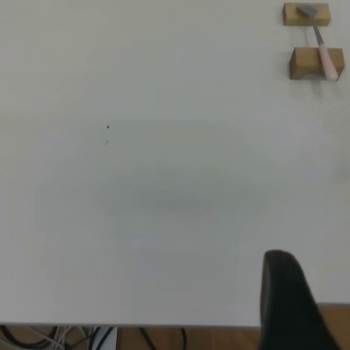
Depth estimate for the spoon at <325, 54>, please. No need to be exact.
Answer:
539 mm.
Depth ordering question: the surface at <302, 267> in front of the surface at <53, 63> relative to the camera?
Answer:
Yes.
Tell me how far into the scene the surface at <224, 300> sits, measured from the camera. No need to be exact.
Answer:
454 mm.
Range to the surface at <275, 190>? No need to be exact.
Answer:
507 mm.
